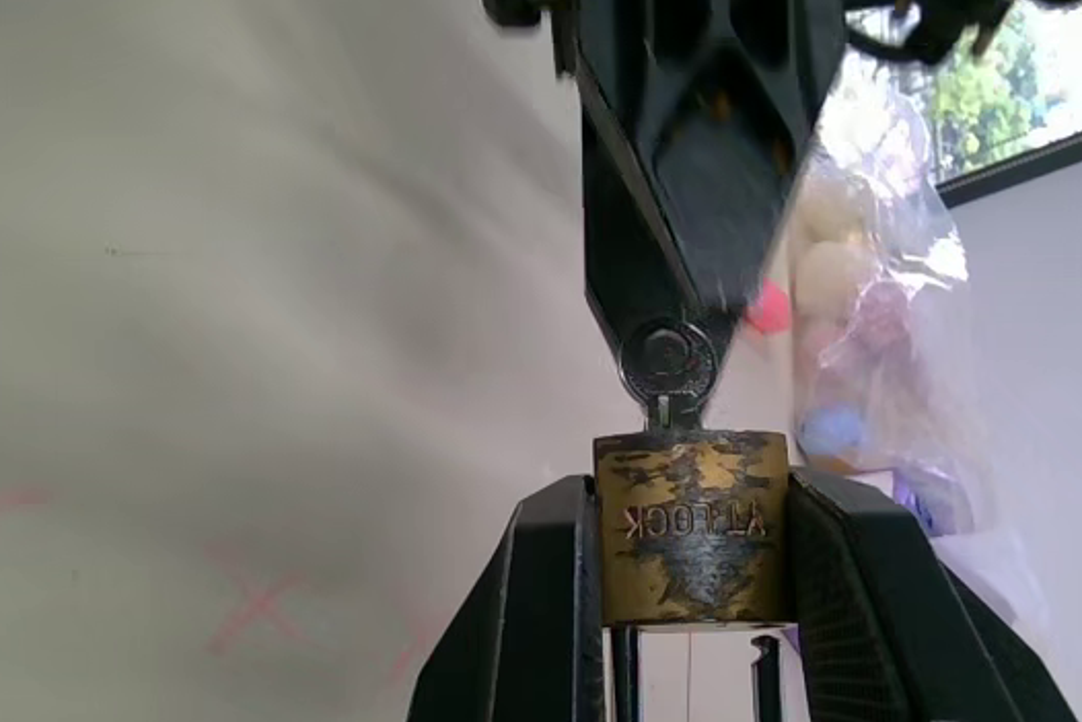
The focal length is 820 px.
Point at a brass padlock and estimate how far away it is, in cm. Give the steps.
Location: (692, 500)
Opposite edges: (690, 430), (695, 621)
Size in pixels = √((695 - 690)² + (621 - 430)²) = 191 px
Real size ≈ 2.2 cm
Distance = focal length × real size / size in pixels = 820 × 2.2 / 191 = 9.4 cm
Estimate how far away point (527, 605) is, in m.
0.070
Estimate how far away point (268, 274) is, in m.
0.205
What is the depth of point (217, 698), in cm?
16.8
